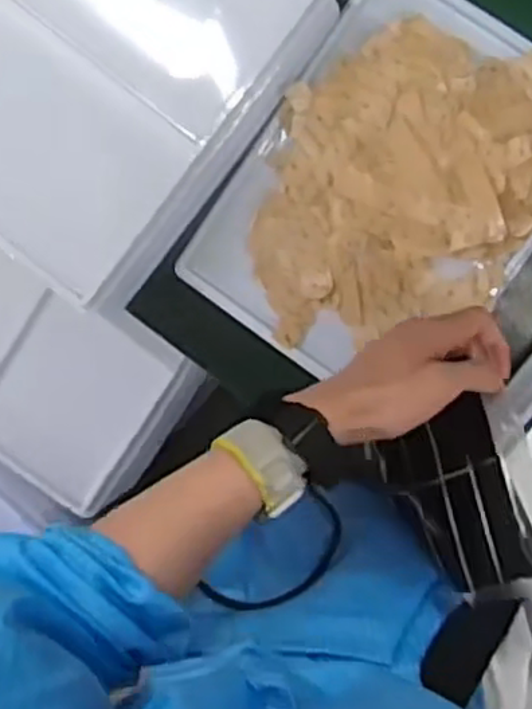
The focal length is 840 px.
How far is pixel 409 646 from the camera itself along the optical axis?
0.489 meters

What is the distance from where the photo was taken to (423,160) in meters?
0.680

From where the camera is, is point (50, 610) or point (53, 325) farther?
point (53, 325)

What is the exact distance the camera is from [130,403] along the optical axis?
863mm

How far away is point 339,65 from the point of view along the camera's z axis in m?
0.696

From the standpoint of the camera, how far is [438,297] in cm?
70.7

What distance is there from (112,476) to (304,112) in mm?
421

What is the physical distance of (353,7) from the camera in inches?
27.67

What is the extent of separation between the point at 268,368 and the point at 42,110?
29.3 centimetres

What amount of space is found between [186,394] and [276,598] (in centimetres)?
34.2

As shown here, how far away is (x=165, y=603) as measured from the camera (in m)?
0.443

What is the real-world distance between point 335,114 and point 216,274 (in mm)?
171

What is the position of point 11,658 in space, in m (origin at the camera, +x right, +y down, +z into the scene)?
(-0.093, 0.111, 0.317)

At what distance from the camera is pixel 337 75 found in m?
0.692

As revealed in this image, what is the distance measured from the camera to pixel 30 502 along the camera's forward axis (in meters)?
0.899

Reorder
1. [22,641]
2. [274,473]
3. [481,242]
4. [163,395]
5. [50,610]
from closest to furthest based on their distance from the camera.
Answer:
1. [22,641]
2. [50,610]
3. [274,473]
4. [481,242]
5. [163,395]

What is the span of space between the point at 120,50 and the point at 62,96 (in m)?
0.063

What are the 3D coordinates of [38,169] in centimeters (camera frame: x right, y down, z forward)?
(-19.7, -16.0, 72.3)

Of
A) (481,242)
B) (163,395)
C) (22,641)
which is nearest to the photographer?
(22,641)

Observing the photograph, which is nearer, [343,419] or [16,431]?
[343,419]

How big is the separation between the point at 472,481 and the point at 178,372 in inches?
14.80

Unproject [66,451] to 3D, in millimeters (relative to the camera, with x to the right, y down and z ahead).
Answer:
(-207, 100, 886)

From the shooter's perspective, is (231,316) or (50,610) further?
(231,316)
